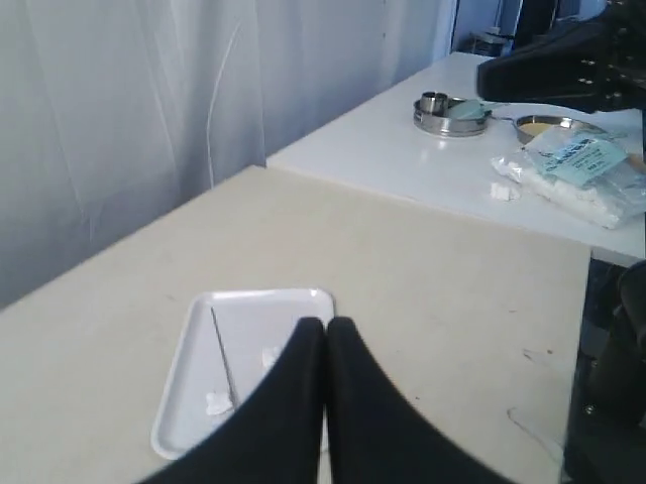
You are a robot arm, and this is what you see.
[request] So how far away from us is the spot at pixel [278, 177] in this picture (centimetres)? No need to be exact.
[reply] ~106 cm
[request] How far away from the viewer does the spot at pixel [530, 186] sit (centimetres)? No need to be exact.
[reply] ~106 cm
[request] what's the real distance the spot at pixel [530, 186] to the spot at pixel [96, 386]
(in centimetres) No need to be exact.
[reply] ~89 cm
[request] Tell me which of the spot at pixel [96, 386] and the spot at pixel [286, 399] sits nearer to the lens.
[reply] The spot at pixel [286, 399]
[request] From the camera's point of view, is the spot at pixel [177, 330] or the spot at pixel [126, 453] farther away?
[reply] The spot at pixel [177, 330]
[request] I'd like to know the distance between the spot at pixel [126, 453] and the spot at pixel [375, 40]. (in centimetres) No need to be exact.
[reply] ~144 cm
